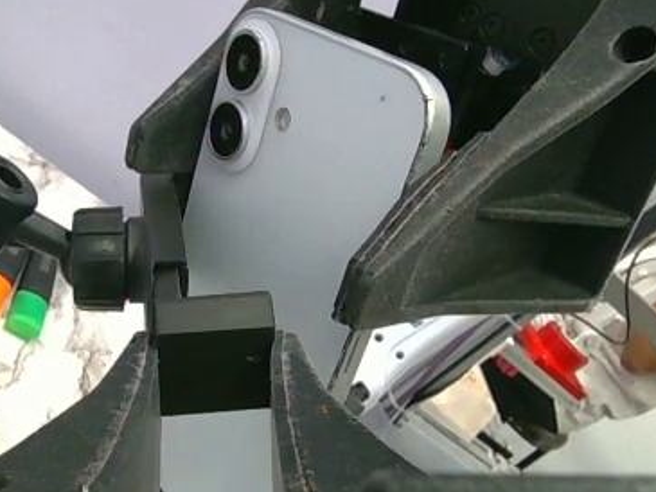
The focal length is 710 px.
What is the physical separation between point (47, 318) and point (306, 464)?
497 millimetres

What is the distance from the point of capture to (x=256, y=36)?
0.169 metres

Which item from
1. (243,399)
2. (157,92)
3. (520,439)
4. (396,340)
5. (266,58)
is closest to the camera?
(243,399)

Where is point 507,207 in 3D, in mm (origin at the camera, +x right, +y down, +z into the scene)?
(38, -8, 156)

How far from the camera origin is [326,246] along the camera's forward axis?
6.36 inches

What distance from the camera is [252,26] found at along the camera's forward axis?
0.172 m

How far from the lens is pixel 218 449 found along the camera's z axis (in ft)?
0.640

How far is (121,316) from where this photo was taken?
1.960ft

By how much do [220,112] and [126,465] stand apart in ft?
0.357

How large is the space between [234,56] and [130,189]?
0.583m

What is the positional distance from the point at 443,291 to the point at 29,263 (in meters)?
0.460

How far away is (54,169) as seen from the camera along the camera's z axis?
67.5cm

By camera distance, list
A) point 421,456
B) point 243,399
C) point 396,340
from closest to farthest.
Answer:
point 243,399 < point 396,340 < point 421,456

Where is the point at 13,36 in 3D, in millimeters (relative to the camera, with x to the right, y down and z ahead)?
(-301, -201, 649)

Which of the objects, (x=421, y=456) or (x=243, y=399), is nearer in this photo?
(x=243, y=399)

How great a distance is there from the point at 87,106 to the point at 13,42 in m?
0.091

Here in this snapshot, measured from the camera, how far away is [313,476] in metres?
0.075

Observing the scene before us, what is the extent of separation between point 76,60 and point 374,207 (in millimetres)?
599

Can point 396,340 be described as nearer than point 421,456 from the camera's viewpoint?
Yes

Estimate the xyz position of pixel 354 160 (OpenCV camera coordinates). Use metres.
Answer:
(0.005, -0.018, 0.153)

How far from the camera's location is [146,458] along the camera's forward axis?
11.0 centimetres

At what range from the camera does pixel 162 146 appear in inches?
7.18
